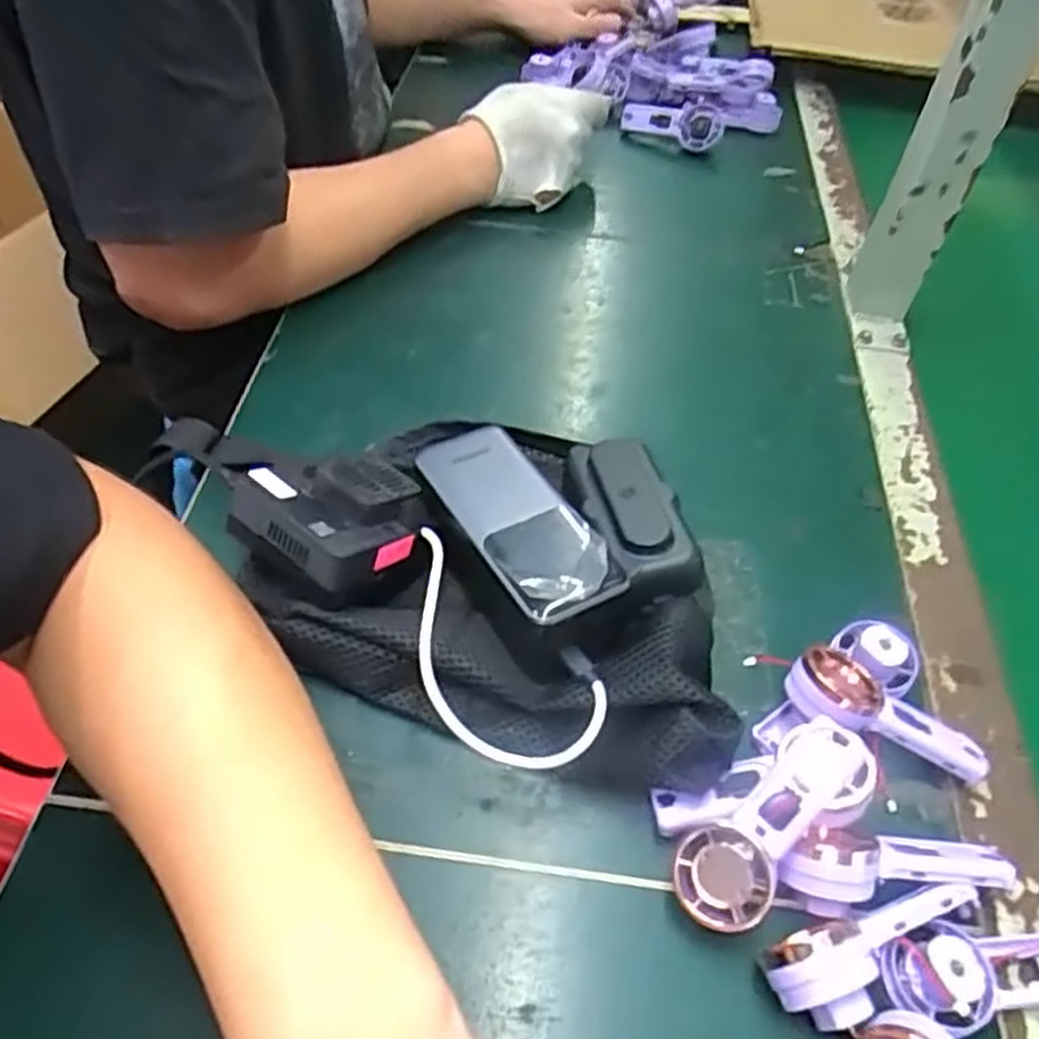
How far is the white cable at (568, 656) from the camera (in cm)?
37.2
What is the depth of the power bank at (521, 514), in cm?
39.6
